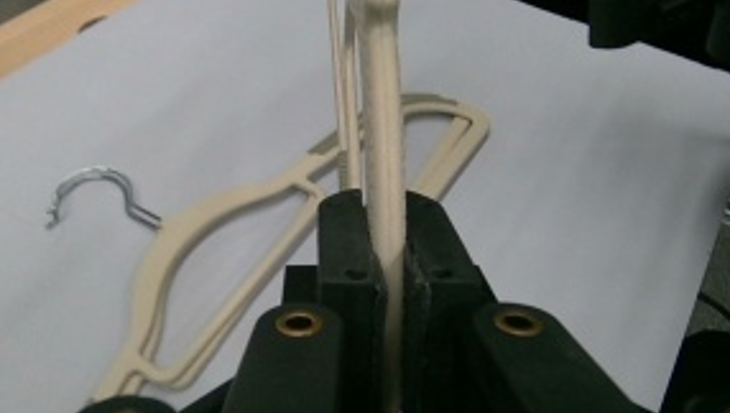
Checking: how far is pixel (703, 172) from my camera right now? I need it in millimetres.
Roughly 408 millimetres from the viewpoint.
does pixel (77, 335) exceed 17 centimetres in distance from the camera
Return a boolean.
True
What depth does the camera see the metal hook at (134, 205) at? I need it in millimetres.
347 millimetres from the camera.
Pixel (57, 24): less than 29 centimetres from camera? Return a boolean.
False
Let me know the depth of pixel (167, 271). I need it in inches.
12.5 inches, roughly.
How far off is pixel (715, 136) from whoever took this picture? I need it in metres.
Estimated at 0.433 metres.
